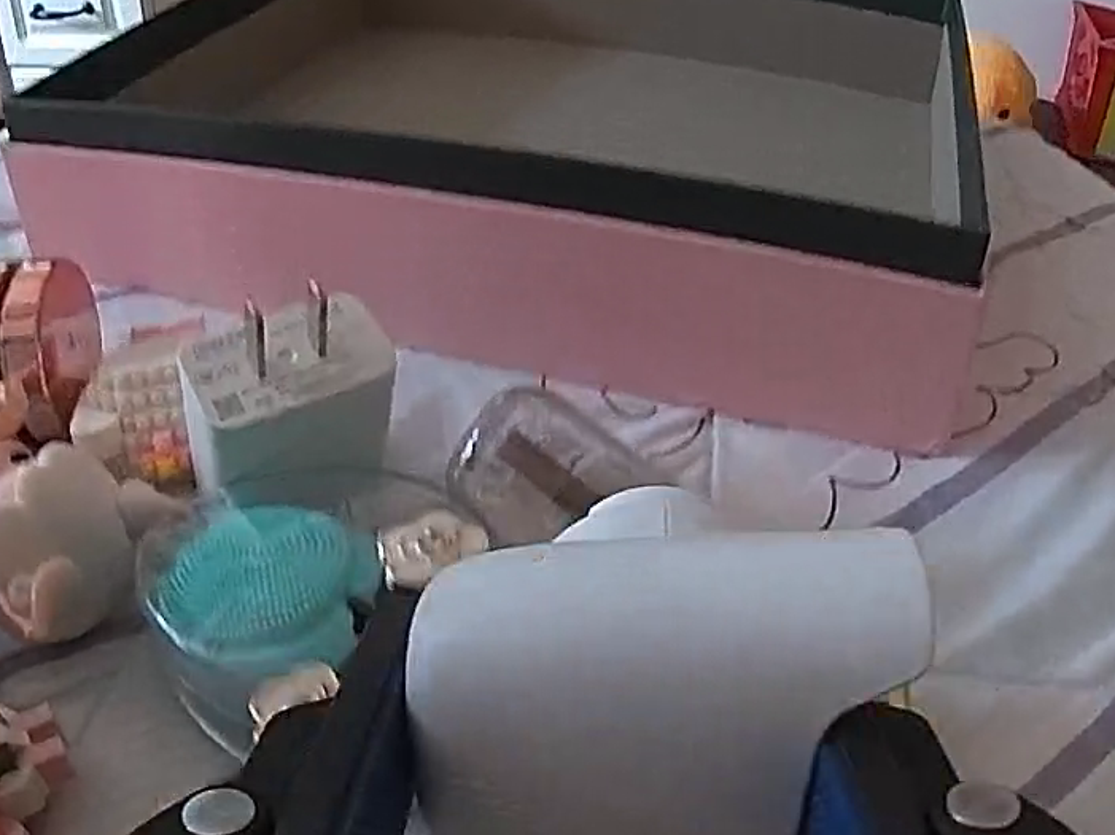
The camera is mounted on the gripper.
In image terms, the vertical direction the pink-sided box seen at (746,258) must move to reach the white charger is down.
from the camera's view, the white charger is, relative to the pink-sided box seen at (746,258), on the left.
